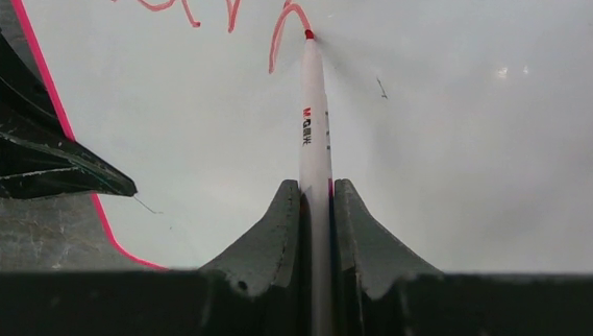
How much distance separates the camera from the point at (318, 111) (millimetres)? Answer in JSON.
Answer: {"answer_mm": 150}
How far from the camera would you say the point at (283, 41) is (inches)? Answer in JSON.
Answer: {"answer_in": 7.3}
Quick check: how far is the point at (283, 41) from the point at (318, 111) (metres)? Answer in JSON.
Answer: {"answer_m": 0.050}
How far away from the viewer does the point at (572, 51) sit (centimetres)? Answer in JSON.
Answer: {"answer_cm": 14.8}
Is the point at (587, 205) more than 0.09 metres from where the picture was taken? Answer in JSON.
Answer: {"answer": true}
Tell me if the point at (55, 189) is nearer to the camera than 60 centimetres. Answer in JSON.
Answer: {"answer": true}
